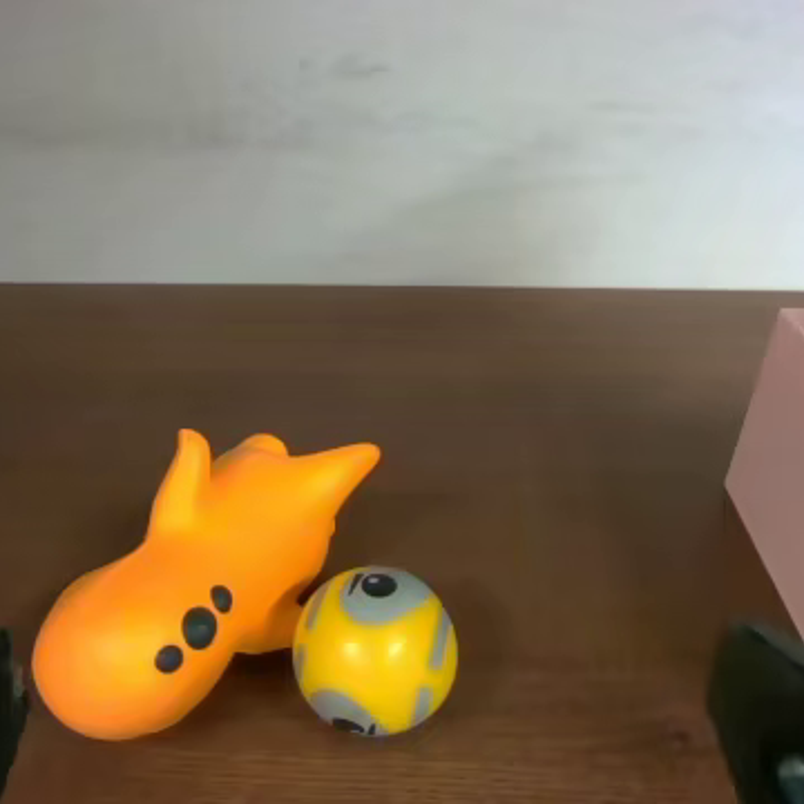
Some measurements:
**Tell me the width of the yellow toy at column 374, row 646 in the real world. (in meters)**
0.057 m

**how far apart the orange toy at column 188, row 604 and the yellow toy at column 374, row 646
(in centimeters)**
6.4 cm

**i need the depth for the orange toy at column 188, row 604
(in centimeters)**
24.4 cm

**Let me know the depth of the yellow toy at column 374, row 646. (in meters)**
0.239 m

